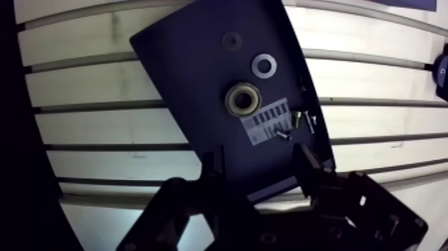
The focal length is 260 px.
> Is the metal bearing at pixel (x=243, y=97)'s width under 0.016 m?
No.
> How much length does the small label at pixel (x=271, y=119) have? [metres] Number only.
0.049
